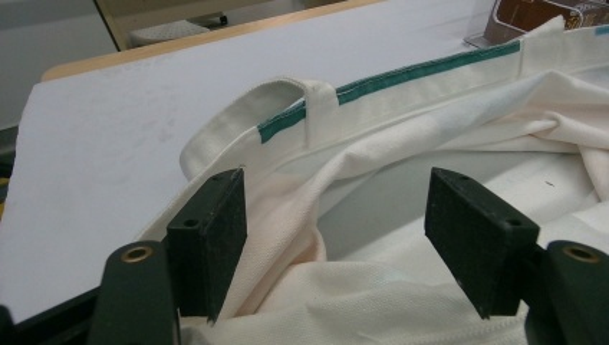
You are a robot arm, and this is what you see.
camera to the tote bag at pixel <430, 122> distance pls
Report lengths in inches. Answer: About 7.0 inches.
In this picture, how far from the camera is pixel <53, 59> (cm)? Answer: 113.0 centimeters.
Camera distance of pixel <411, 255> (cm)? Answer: Approximately 18.8 centimeters.
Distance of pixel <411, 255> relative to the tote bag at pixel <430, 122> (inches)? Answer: roughly 3.1 inches
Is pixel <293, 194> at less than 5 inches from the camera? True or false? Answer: false
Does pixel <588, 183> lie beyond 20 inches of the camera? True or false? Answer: false
